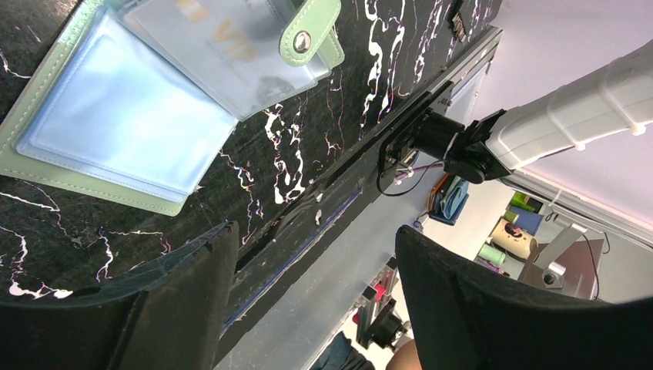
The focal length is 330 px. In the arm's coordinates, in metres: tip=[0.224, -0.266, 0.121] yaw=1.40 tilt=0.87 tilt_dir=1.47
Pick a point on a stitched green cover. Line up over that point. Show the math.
Stitched green cover: pixel (21, 167)
Where the gripper would land: (188, 139)
Offset right in the image ≈ -0.071 m
Offset up in the image ≈ 0.026 m (as if seen from straight overhead; perspective puts the point's pixel below the landing spot)
Image right, in the arm's axes = (cos(yaw), sin(yaw)) = (cos(1.40), sin(1.40)) = (0.170, 0.985)
Image up, in the arm's axes = (-sin(yaw), cos(yaw)) = (-0.985, 0.170)
Move = offset right · image right + offset up · image up = -0.071 · (0.170, 0.985) + 0.026 · (-0.985, 0.170) = (-0.038, -0.066) m
New position = tip + move = (0.224, -0.266) + (-0.038, -0.066) = (0.186, -0.332) m
Length of the move = √((-0.038)² + (-0.066)²) = 0.076 m
Already lined up (within 0.02 m)? 0.076 ≥ 0.02, so no
